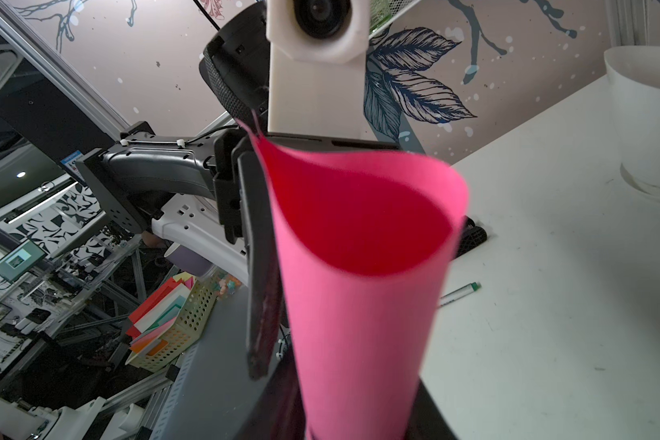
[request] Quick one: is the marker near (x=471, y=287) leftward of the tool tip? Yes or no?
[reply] No
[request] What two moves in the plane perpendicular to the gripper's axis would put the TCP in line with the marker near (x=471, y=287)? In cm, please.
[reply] 18.6 cm to the right and 20.2 cm down
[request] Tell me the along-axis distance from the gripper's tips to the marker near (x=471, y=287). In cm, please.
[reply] 23.8 cm
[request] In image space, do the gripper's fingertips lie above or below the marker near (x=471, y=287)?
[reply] Below
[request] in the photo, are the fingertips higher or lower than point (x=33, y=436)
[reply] Higher
